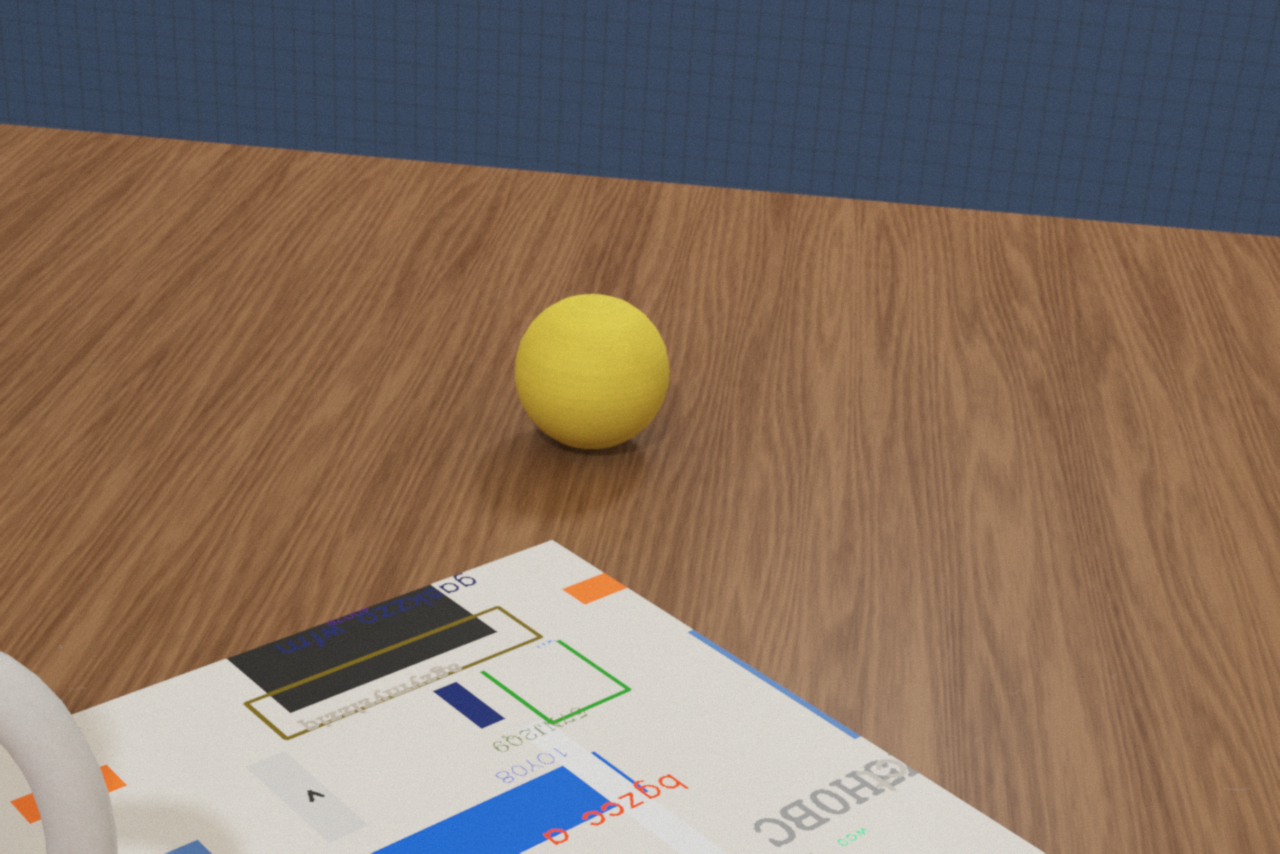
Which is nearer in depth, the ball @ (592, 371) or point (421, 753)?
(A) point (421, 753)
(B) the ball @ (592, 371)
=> (A)
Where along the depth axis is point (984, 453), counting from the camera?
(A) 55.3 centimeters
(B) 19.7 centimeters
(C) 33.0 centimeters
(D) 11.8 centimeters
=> (A)
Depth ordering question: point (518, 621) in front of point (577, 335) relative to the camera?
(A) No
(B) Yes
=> (B)
